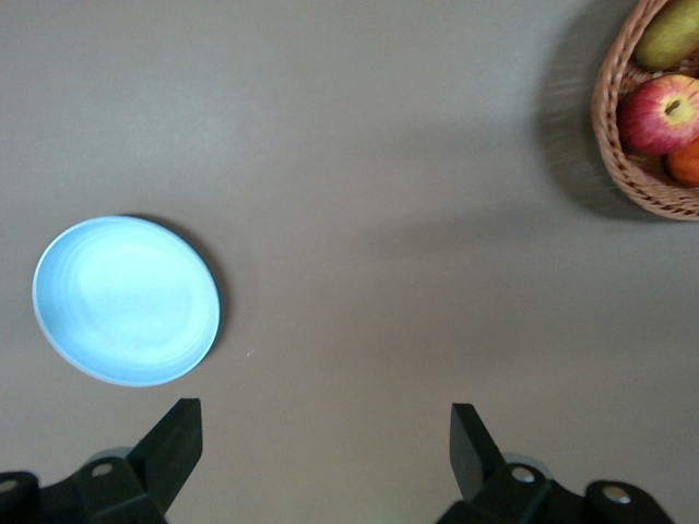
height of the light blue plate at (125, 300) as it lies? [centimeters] As it sits, the light blue plate at (125, 300) is 2 cm tall.
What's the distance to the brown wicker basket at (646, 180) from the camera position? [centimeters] The depth of the brown wicker basket at (646, 180) is 43 cm.
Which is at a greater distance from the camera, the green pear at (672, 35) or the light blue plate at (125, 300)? For the green pear at (672, 35) versus the light blue plate at (125, 300), the deeper object is the light blue plate.
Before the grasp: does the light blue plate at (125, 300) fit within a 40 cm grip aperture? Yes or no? Yes
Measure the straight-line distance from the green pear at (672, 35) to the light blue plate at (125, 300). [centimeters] The distance from the green pear at (672, 35) to the light blue plate at (125, 300) is 60 cm.
